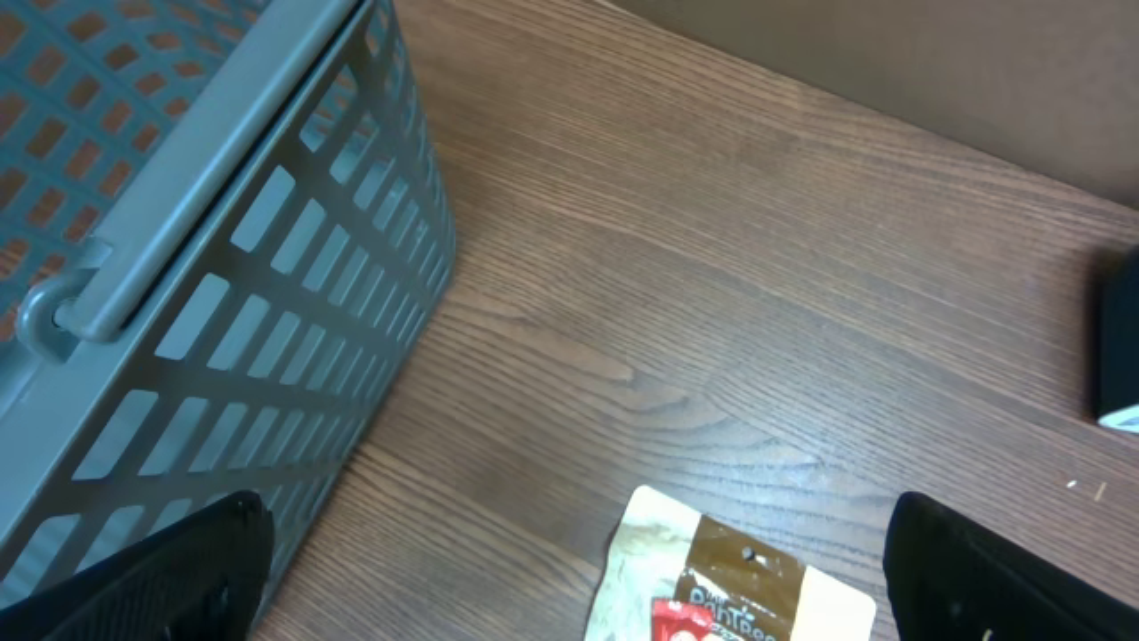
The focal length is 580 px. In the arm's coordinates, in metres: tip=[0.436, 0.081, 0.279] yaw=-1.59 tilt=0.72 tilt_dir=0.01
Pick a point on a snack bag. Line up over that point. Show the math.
Snack bag: pixel (682, 559)
Going straight down, the gripper lands at: (579, 492)
Gap right in the picture ≈ 0.063 m
Gap up in the picture ≈ -0.039 m
Picture right, in the arm's axes = (cos(yaw), sin(yaw)) = (cos(-1.59), sin(-1.59)) = (-0.019, -1.000)
Picture up, in the arm's axes = (-sin(yaw), cos(yaw)) = (1.000, -0.019)
Move = gap right × picture right + gap up × picture up = 0.063 × (-0.019, -1.000) + (-0.039) × (1.000, -0.019) = (-0.040, -0.062) m
Goal = tip + move = (0.436, 0.081) + (-0.040, -0.062) = (0.396, 0.019) m
Distance to move = √((-0.040)² + (-0.062)²) = 0.074 m
Lined up already (within 0.02 m)? 0.074 ≥ 0.02, so no
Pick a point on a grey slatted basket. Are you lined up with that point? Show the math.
Grey slatted basket: pixel (219, 328)
Going straight down, the gripper lands at: (579, 492)
Gap right in the picture ≈ -0.108 m
Gap up in the picture ≈ 0.051 m
Picture right, in the arm's axes = (cos(yaw), sin(yaw)) = (cos(-1.59), sin(-1.59)) = (-0.019, -1.000)
Picture up, in the arm's axes = (-sin(yaw), cos(yaw)) = (1.000, -0.019)
Move = gap right × picture right + gap up × picture up = -0.108 × (-0.019, -1.000) + 0.051 × (1.000, -0.019) = (0.053, 0.107) m
Goal = tip + move = (0.436, 0.081) + (0.053, 0.107) = (0.489, 0.188) m
Distance to move = √(0.053² + 0.107²) = 0.119 m
Lined up (within 0.02 m)? 0.119 ≥ 0.02, so no
